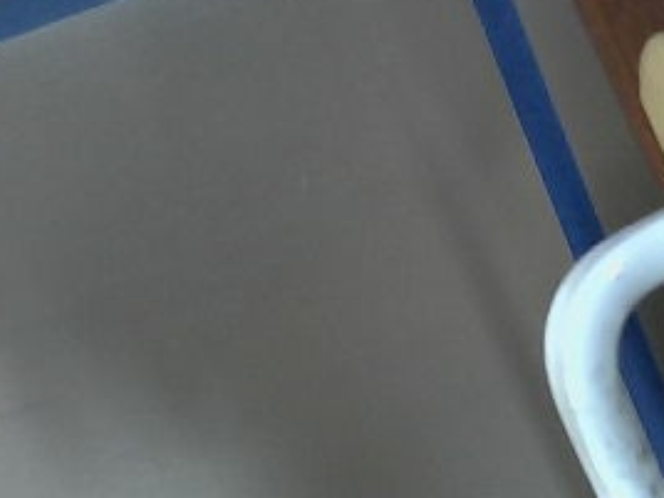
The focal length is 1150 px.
(1) Find the depth of the surface at (548,21). Answer in centimeters. Just the number.
Solution: 29.2
(2) need distance the surface at (543,152) to the surface at (234,139)
Answer in centimeters. Just the number.
Solution: 7.7
(3) How distant is the surface at (209,315) from the surface at (548,21), in centimeters? Just the number.
Solution: 11.2
(4) Say the depth of the surface at (132,184). Answer in centimeters. Just the number.
Solution: 28.2
